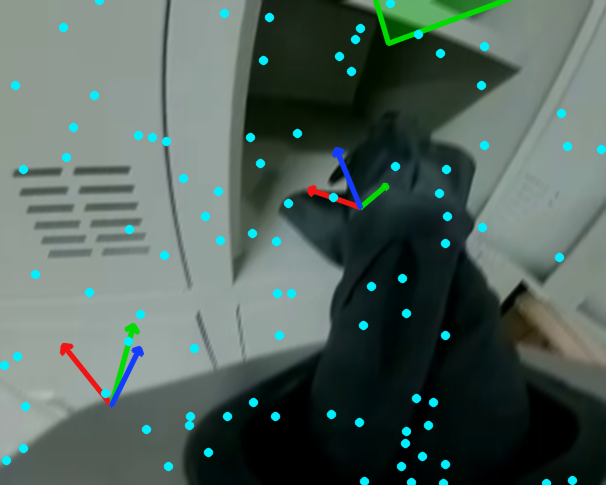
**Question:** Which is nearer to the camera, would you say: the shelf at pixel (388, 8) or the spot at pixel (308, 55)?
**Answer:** The shelf at pixel (388, 8).

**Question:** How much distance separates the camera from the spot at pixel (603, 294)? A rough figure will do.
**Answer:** 171mm.

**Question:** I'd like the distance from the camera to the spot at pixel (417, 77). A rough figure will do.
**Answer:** 343mm.

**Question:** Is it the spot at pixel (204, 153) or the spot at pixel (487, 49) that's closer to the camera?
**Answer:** The spot at pixel (204, 153).

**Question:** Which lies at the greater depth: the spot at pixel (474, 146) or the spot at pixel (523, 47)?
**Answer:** The spot at pixel (474, 146).

